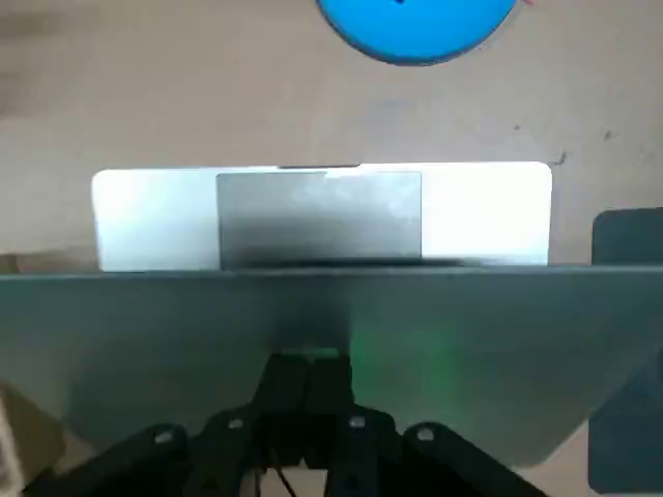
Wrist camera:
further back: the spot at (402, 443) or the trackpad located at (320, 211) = The trackpad located at (320, 211).
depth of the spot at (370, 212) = 26.7 centimetres.
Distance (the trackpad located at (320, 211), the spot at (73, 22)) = 20.7 centimetres.
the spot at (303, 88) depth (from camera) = 26.5 centimetres.
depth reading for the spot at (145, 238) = 27.3 centimetres.
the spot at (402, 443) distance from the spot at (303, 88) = 23.2 centimetres.
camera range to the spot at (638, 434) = 28.7 centimetres.
